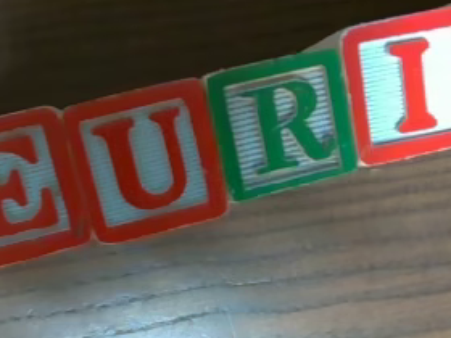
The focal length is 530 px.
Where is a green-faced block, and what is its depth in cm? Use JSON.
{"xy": [277, 98], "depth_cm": 11.3}
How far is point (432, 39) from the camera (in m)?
0.114
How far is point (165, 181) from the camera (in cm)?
11.2
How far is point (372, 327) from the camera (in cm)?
15.8
